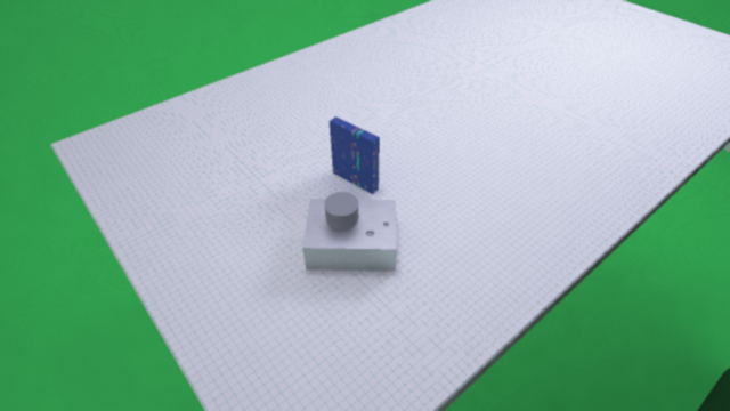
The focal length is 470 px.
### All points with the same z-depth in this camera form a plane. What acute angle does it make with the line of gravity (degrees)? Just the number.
45

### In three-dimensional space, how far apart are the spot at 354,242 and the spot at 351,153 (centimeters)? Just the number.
15

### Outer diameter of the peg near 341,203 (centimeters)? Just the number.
4

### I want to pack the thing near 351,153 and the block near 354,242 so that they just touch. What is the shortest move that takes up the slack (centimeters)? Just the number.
5

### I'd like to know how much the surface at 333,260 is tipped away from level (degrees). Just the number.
90

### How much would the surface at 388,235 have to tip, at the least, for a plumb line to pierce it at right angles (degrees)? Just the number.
0

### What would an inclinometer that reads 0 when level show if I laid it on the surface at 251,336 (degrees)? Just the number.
0

